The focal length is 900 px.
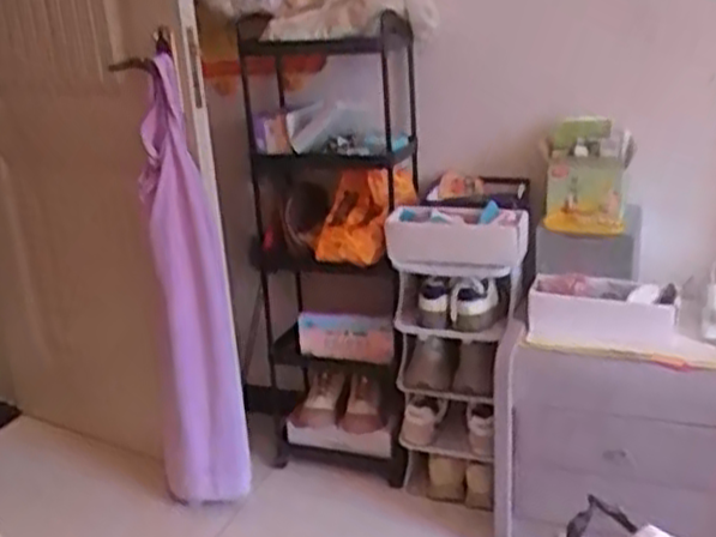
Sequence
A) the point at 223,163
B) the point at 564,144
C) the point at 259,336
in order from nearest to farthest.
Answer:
the point at 564,144
the point at 223,163
the point at 259,336

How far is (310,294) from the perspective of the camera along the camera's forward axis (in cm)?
201.1

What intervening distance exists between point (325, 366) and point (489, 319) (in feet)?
1.408

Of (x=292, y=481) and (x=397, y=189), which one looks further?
(x=292, y=481)

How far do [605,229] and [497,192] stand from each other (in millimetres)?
233

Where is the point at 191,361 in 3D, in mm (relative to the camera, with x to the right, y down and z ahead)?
(-344, 192, 1842)

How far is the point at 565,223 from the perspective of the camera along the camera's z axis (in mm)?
1788

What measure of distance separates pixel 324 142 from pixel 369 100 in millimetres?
149

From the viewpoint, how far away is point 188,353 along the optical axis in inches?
71.99

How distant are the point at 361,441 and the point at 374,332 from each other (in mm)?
266

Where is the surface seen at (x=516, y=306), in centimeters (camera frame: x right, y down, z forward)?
(31.1, 7.4, 178.1)

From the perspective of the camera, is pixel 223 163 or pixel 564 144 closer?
pixel 564 144

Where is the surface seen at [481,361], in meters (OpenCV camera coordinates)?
(0.240, 0.181, 1.758)

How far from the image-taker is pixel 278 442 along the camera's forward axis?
2127mm

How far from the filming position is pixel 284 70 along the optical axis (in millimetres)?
1916

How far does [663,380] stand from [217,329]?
0.847 meters

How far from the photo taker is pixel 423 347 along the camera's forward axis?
6.065ft

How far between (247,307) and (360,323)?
11.63 inches

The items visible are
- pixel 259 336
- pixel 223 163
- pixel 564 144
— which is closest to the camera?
pixel 564 144

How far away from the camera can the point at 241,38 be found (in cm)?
178.1

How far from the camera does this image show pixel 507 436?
5.650 feet

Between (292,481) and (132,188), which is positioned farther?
(292,481)

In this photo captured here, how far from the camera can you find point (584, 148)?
171.0cm
